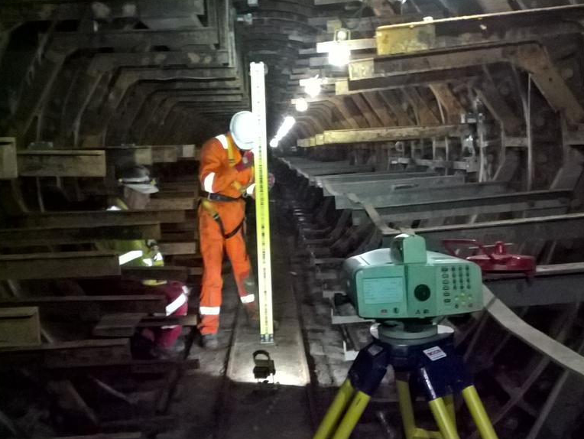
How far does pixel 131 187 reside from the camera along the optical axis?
5.53 meters

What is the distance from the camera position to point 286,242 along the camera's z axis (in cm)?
1079

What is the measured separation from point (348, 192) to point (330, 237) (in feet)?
6.56

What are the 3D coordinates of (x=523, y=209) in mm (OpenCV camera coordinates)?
(1765, -72, 4859)

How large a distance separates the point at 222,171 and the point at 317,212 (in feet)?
20.3

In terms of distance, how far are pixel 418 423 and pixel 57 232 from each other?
2.33 m

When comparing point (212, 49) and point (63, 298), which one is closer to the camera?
point (63, 298)

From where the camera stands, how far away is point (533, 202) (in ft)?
16.0

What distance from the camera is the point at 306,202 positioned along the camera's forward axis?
45.8ft

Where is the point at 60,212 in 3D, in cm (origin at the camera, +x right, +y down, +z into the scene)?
(-145, -4, 394)

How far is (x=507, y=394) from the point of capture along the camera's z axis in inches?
143

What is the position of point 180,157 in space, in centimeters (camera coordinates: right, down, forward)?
(-98, -54, 559)

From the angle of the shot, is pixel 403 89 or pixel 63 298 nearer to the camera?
pixel 63 298

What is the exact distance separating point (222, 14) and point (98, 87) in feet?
4.94

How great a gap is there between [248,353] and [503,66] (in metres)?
3.35

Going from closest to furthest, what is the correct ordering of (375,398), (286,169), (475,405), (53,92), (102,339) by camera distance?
(475,405), (102,339), (375,398), (53,92), (286,169)

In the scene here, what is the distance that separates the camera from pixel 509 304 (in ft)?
9.79

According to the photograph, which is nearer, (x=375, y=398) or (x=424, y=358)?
(x=424, y=358)

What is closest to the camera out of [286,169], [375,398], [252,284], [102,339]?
[102,339]

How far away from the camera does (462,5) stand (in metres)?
5.37

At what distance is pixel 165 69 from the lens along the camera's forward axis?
20.6ft

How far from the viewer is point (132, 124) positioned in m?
7.69

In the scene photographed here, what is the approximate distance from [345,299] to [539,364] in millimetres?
1203
